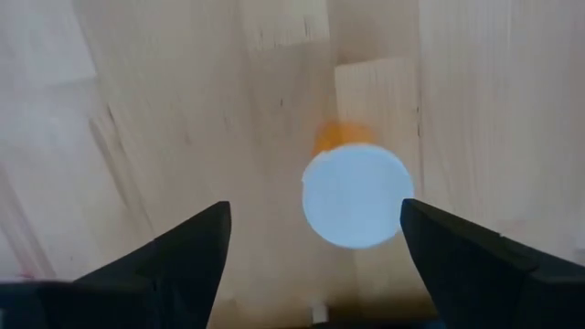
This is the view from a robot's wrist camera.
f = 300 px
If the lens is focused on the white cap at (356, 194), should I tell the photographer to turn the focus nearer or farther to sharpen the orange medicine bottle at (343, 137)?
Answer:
farther
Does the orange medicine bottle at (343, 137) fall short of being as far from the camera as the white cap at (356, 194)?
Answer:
no
